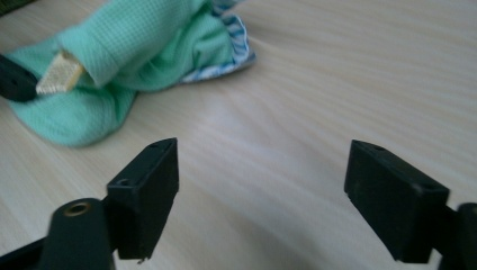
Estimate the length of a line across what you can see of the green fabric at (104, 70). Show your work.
True span ≈ 16.5 cm
Endpoints: (18, 115), (212, 15)
Span in the image = √((212 − 18)² + (115 − 15)²) = 218 px
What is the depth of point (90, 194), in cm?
15.2
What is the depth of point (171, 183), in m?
0.087
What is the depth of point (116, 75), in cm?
17.4
